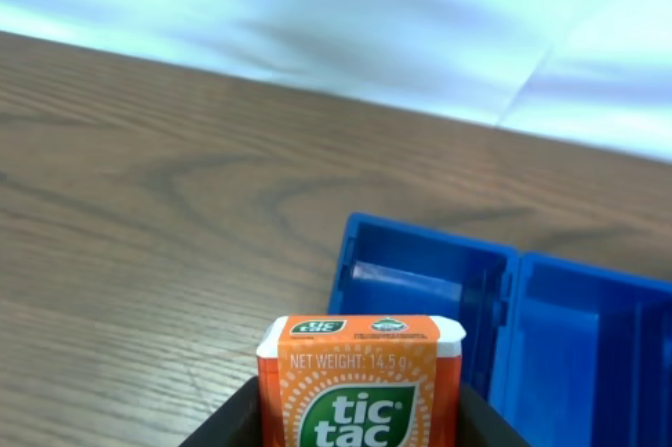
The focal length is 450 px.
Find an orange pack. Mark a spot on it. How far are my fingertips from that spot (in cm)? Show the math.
Where the fingertips would meet: pixel (351, 408), depth ~ 9.6 cm
Orange pack: pixel (358, 371), depth ~ 7.1 cm
Ahead = object depth - fingertip depth = 7.1 - 9.6 = -2.5 cm
Right of the fingertips ~ 0.1 cm
Down from the fingertips ~ -1.5 cm
Distance = sqrt(ahead**2 + right**2 + down**2) = sqrt((-2.5)**2 + 0.1**2 + (-1.5)**2) = 2.9 cm
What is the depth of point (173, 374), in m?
0.30
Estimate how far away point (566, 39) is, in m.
0.26
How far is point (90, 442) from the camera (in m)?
0.29
